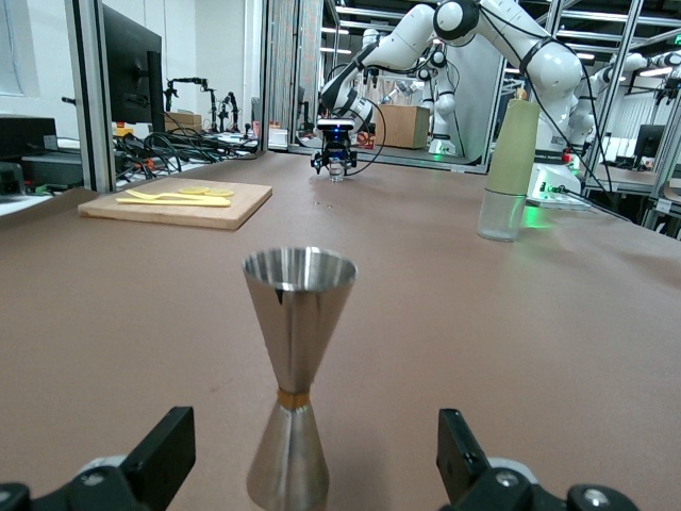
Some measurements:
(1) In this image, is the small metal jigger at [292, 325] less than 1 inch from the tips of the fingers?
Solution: No.
